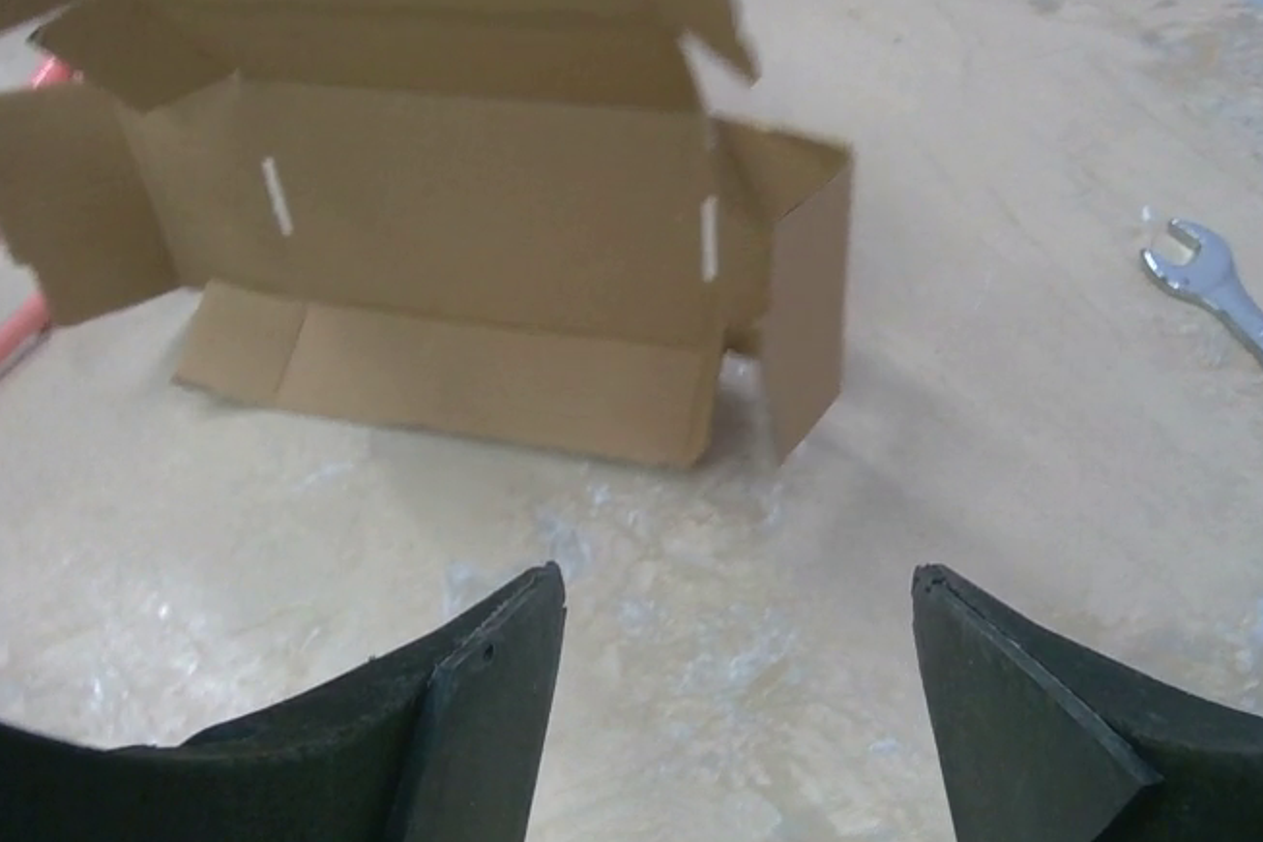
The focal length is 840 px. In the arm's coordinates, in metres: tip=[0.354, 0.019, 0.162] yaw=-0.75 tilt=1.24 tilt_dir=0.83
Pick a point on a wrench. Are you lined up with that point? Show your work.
Wrench: at (1198, 281)
Going straight down, the gripper lands at: (760, 741)
Offset right in the image ≈ 0.181 m
Offset up in the image ≈ 0.169 m
Image right, in the arm's axes = (cos(yaw), sin(yaw)) = (cos(-0.75), sin(-0.75)) = (0.732, -0.682)
Image up, in the arm's axes = (-sin(yaw), cos(yaw)) = (0.682, 0.732)
Move = offset right × image right + offset up × image up = 0.181 × (0.732, -0.682) + 0.169 × (0.682, 0.732) = (0.248, 0.000) m
Goal = tip + move = (0.354, 0.019) + (0.248, 0.000) = (0.602, 0.019) m
Length of the move = √(0.248² + 0.000²) = 0.248 m
Lined up (within 0.02 m)? 0.248 ≥ 0.02, so no
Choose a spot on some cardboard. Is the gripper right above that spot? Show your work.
Cardboard: at (383, 140)
Going straight down, the gripper lands at: (760, 741)
Offset right in the image ≈ -0.121 m
Offset up in the image ≈ 0.180 m
Image right, in the arm's axes = (cos(yaw), sin(yaw)) = (cos(-0.75), sin(-0.75)) = (0.732, -0.682)
Image up, in the arm's axes = (-sin(yaw), cos(yaw)) = (0.682, 0.732)
Move = offset right × image right + offset up × image up = -0.121 × (0.732, -0.682) + 0.180 × (0.682, 0.732) = (0.034, 0.214) m
Goal = tip + move = (0.354, 0.019) + (0.034, 0.214) = (0.388, 0.233) m
Length of the move = √(0.034² + 0.214²) = 0.217 m
Lined up (within 0.02 m)? 0.217 ≥ 0.02, so no
